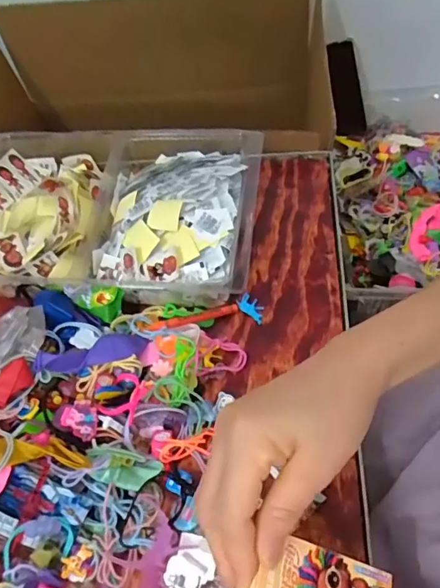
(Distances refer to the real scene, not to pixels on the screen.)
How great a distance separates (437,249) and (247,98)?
414 millimetres

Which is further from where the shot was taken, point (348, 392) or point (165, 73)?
point (165, 73)

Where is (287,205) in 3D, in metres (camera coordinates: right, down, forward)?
(0.074, -0.098, 0.529)

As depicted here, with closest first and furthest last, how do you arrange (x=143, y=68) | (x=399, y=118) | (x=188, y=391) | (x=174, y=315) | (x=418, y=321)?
(x=418, y=321) → (x=188, y=391) → (x=174, y=315) → (x=143, y=68) → (x=399, y=118)

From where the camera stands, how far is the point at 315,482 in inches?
10.06

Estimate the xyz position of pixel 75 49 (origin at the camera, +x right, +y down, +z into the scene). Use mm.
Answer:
(-245, -414, 807)

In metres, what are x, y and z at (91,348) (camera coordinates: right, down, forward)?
(-0.109, 0.047, 0.412)

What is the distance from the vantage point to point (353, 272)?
0.757 m

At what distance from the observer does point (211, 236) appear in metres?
0.456

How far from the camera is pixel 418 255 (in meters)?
0.724

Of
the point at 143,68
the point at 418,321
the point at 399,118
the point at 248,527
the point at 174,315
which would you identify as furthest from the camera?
the point at 399,118

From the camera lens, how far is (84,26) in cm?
76.8

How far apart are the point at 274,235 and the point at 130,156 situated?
0.647 feet

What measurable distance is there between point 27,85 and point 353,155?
60.2 centimetres

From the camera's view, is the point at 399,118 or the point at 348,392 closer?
the point at 348,392

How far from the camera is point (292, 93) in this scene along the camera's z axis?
2.733 ft

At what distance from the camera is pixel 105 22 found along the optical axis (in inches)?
29.67

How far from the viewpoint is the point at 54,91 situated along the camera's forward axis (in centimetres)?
88.6

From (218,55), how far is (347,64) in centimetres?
21.4

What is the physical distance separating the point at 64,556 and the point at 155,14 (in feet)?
2.365

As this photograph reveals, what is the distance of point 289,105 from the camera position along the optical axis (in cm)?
85.5

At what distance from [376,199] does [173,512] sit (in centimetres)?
60.7

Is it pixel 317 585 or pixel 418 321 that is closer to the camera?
pixel 317 585
